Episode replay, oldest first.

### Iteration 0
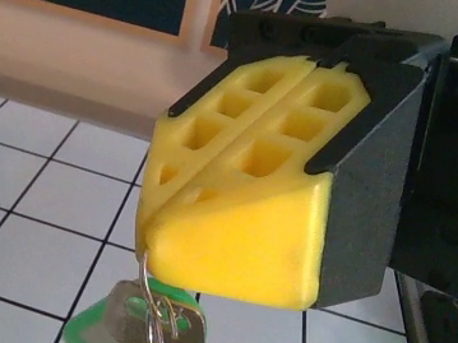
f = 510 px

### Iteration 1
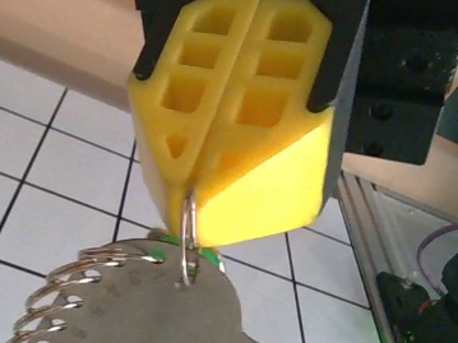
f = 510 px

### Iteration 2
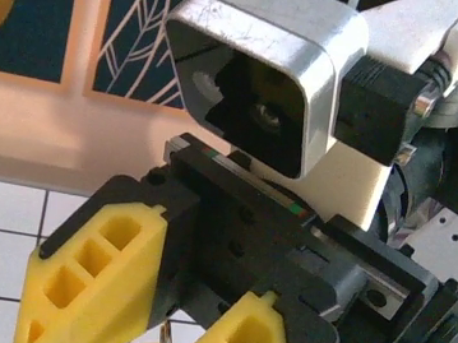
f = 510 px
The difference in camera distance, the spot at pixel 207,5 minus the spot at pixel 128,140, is -23 in.
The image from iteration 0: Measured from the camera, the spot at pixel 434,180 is 6 in away.
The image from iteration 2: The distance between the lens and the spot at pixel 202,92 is 5 in.
